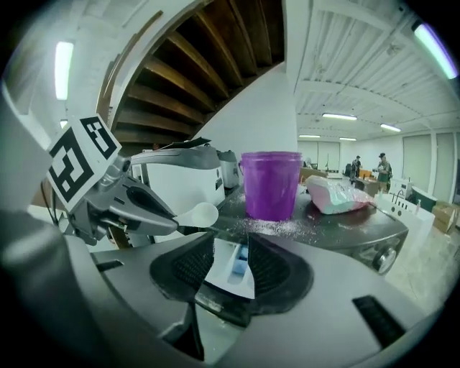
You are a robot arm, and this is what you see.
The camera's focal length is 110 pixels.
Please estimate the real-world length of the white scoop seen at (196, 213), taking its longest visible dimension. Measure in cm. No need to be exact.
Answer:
6 cm.
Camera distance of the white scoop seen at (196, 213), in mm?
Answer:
175 mm.
